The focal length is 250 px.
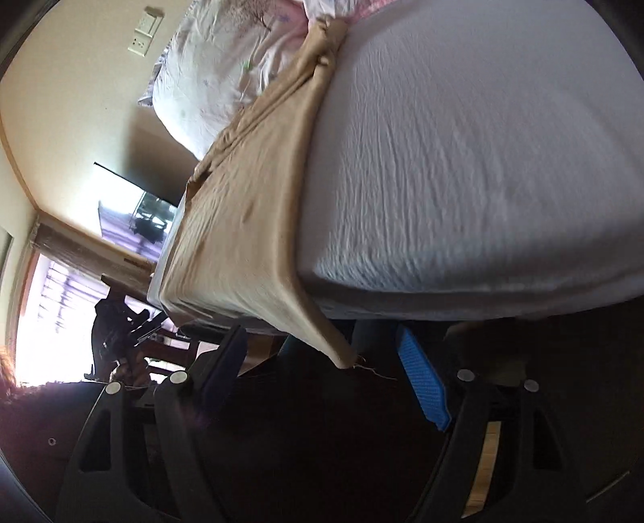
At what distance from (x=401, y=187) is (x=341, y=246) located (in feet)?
0.117

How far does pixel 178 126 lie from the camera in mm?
520

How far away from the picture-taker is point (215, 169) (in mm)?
389

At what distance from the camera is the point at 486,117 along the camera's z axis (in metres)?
0.071

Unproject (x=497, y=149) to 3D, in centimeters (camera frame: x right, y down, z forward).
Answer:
(6.3, -4.0, 6.5)

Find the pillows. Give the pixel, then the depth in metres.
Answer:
(226, 60), 0.351 metres

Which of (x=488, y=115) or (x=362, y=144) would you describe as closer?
(x=488, y=115)

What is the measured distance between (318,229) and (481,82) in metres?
0.115

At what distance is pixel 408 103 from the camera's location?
108 millimetres

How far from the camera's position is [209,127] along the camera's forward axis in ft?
1.647

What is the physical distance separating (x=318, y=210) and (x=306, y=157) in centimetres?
5.2

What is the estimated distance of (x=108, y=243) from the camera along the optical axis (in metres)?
2.340

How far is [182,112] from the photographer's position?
1.537ft

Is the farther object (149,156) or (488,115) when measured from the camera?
(149,156)

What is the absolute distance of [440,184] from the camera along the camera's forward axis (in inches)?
3.14

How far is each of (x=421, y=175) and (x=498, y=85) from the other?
65 mm

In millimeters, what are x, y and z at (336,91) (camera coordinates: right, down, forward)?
(13, -150, 180)

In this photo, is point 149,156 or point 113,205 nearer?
point 149,156

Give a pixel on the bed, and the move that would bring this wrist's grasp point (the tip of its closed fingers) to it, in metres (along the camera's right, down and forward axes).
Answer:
(462, 160), offset (0.051, -0.074, -0.054)

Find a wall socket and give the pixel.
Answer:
(145, 29)
